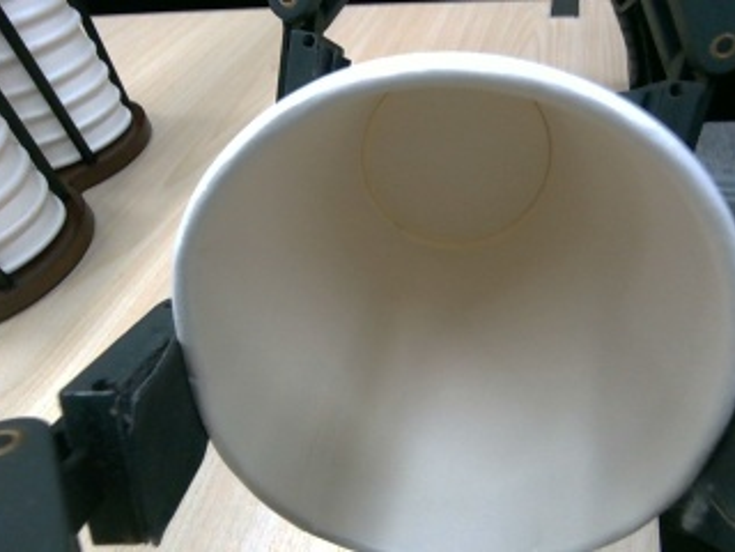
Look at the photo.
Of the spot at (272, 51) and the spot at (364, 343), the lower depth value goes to the spot at (364, 343).
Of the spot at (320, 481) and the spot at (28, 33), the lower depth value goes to the spot at (320, 481).
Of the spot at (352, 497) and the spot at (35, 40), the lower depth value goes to the spot at (352, 497).
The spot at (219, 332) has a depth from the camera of 0.080 metres.
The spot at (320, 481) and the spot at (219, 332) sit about 0.031 metres from each other.
